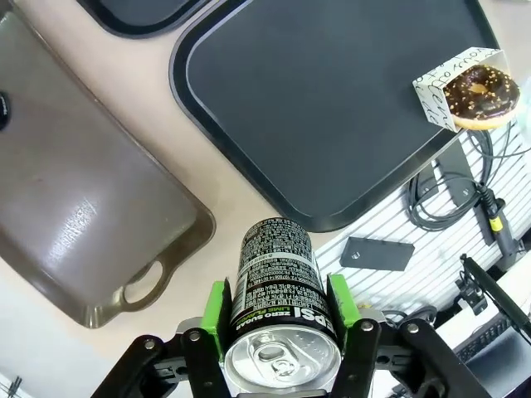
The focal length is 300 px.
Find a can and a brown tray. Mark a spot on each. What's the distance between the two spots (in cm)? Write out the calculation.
Can: pixel (283, 351), depth ≈ 10.6 cm
Brown tray: pixel (93, 211), depth ≈ 31.0 cm
Offset across the image ≈ 21.2 cm
Depth offset = 31.0 - 10.6 = 20.4 cm
Straight-line distance = √(offset across the image² + depth offset²) = √(21.2² + 20.4²) = 29.4 cm
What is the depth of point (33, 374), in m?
0.486
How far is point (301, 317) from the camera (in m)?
0.107
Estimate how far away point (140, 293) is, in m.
0.364
